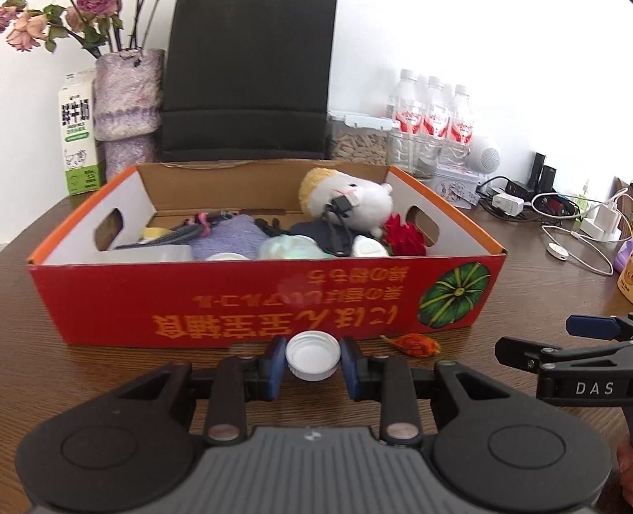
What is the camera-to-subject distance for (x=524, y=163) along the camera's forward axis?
0.619 metres

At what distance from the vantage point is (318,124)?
0.428 meters

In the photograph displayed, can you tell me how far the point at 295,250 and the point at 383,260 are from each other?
0.054m

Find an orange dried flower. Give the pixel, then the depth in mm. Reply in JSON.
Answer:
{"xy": [413, 345], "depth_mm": 193}

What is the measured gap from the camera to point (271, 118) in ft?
1.381

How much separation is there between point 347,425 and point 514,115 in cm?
74.4

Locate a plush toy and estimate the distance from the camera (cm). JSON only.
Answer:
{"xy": [372, 204], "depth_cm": 26.0}

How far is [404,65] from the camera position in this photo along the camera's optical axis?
1.616 ft

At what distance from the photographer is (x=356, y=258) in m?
0.163

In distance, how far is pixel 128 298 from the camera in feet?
0.490

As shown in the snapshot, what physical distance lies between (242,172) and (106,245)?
17.8 cm

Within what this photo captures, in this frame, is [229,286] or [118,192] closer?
[229,286]

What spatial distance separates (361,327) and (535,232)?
455mm

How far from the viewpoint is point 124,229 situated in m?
0.265

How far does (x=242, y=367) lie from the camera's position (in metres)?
0.093

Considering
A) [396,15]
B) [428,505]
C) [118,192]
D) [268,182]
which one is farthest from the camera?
[396,15]

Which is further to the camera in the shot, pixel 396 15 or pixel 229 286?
pixel 396 15

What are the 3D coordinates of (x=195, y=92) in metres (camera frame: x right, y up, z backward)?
(-0.181, 0.249, -0.387)

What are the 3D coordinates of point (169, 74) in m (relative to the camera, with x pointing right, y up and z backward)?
(-0.222, 0.281, -0.364)

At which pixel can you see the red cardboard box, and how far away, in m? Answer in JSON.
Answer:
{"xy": [251, 309], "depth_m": 0.169}

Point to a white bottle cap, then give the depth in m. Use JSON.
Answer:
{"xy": [313, 356], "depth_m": 0.139}
